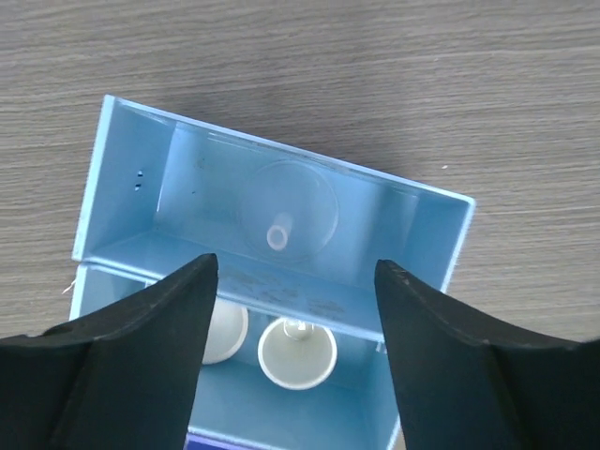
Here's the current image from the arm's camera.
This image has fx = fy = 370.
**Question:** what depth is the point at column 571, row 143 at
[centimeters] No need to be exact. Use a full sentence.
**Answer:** The distance from the camera to the point at column 571, row 143 is 23 centimeters.

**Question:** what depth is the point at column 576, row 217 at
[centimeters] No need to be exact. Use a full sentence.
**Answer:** The distance from the camera to the point at column 576, row 217 is 23 centimeters.

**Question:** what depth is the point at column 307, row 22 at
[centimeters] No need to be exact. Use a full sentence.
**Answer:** The distance from the camera to the point at column 307, row 22 is 22 centimeters.

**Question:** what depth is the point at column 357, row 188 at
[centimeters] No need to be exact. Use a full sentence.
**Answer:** The distance from the camera to the point at column 357, row 188 is 23 centimeters.

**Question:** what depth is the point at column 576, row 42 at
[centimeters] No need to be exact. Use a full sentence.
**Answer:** The distance from the camera to the point at column 576, row 42 is 22 centimeters.

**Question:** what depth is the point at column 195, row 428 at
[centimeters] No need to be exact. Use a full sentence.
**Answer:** The distance from the camera to the point at column 195, row 428 is 18 centimeters.

